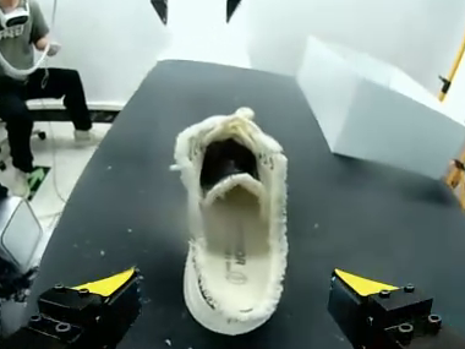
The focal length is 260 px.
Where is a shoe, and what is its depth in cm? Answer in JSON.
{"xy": [231, 167], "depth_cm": 22.9}
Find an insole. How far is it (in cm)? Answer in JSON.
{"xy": [234, 265], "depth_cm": 21.2}
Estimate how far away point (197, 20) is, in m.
1.268
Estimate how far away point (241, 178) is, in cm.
20.6
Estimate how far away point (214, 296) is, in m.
0.164
